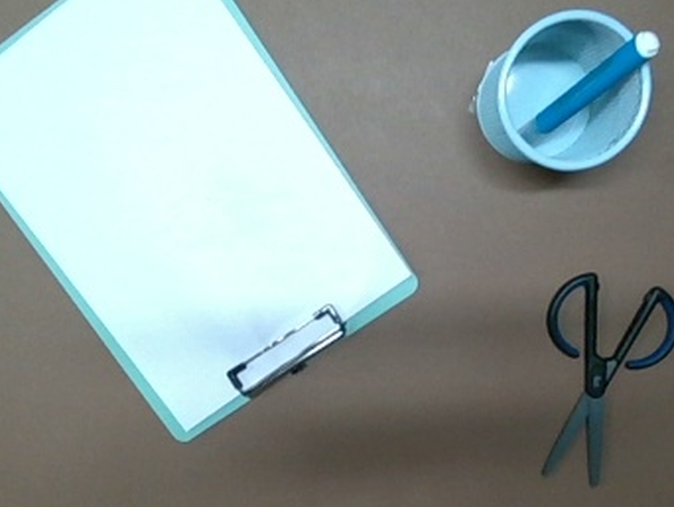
| the clipboard seen at 164,168 camera range | 56.2 centimeters |
| the spot at 196,249 observed depth | 56.6 centimeters |
| depth reading for the blue marker seen at 586,87 | 47.0 centimeters |
| Euclidean distance the blue marker seen at 586,87 to the clipboard seen at 164,168 | 29.3 centimeters |
| camera depth of the scissors seen at 594,358 | 56.0 centimeters |
| estimated depth of the spot at 134,281 | 57.0 centimeters |
| the spot at 107,97 z-depth | 56.0 centimeters |
| the spot at 107,97 / the scissors seen at 594,358 distance | 40.2 centimeters |
